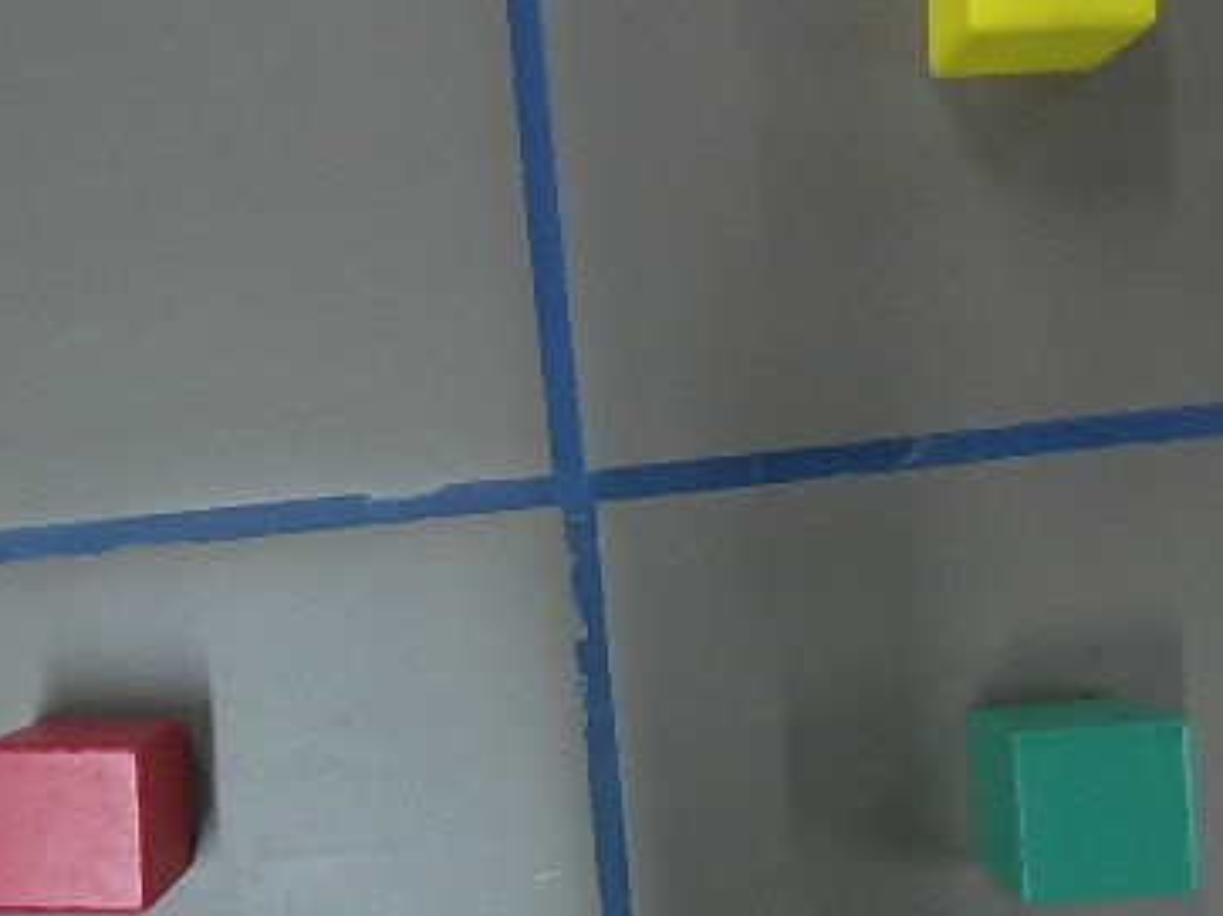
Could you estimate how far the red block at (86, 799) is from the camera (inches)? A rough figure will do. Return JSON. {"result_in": 17}
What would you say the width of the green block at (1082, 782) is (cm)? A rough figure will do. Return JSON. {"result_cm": 6}
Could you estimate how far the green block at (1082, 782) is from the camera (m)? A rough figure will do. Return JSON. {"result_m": 0.43}
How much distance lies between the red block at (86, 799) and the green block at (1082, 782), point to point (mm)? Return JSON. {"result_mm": 276}
